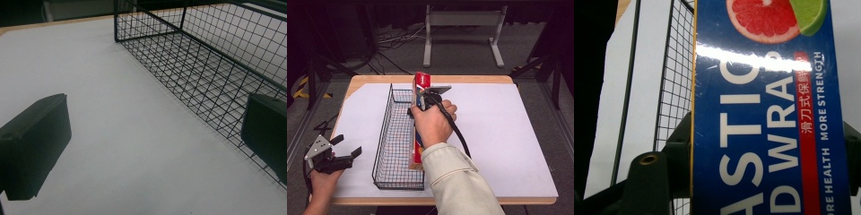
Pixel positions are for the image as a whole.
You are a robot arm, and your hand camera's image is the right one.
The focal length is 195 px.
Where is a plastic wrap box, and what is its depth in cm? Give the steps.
Location: (762, 111)
Opposite edges: (694, 107), (840, 107)
Apparent size = 840 - 694 = 146 px
Actual size ≈ 4.4 cm
Depth = focal length × actual size / apparent size = 195 × 4.4 / 146 = 5.9 cm
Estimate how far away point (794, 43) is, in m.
0.063
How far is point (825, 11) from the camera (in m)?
0.065
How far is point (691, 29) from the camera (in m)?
0.303
